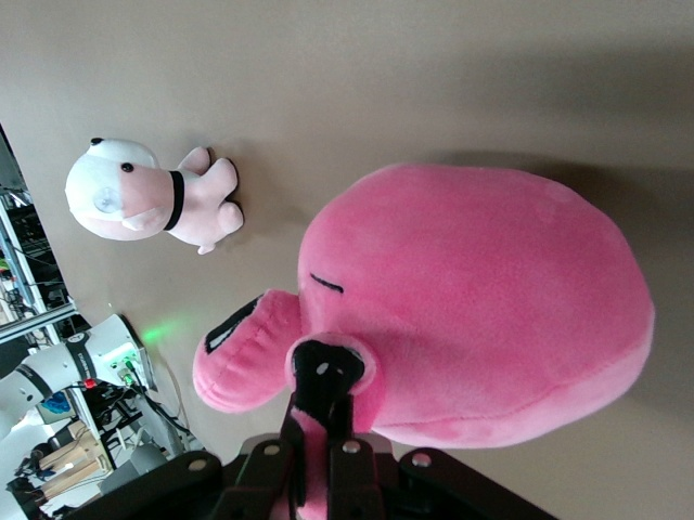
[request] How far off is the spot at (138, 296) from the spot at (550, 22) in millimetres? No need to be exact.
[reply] 1008 mm
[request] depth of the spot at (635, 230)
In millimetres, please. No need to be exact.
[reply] 249 mm
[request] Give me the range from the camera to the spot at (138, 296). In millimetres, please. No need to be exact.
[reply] 1001 mm
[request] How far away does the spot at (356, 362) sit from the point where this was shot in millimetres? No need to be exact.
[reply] 149 mm
